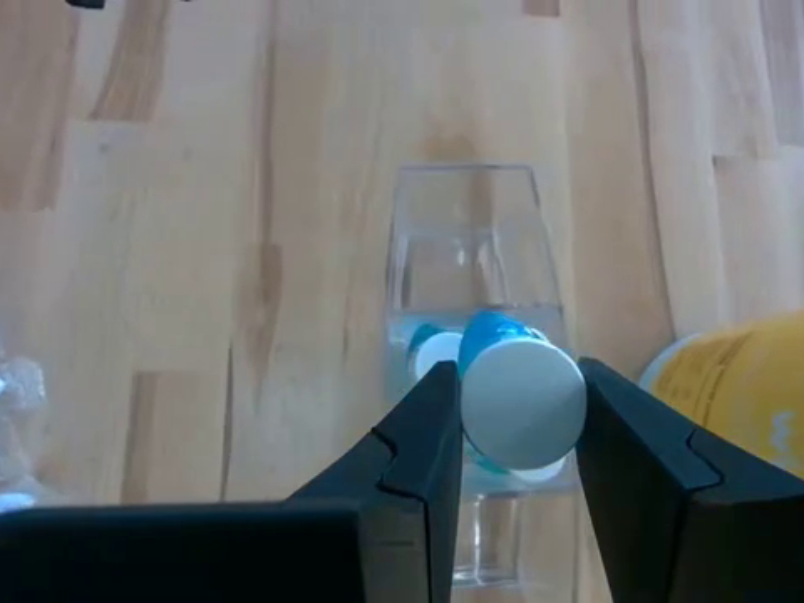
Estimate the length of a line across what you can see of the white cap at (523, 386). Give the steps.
Physical size ≈ 2.1 cm
Edges: (523, 339), (523, 468)
Size in pixels = 468 − 339 = 129 px
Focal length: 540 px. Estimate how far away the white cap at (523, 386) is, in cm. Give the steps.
Depth = focal length × physical size ÷ size in pixels = 540 × 2.1 ÷ 129 = 8.8 cm
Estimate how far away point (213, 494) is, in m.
0.25
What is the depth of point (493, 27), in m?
0.31
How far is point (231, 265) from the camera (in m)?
0.27
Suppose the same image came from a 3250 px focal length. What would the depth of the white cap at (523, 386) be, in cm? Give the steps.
Depth = focal length × physical size ÷ size in pixels = 3250 × 2.1 ÷ 129 = 52.9 cm
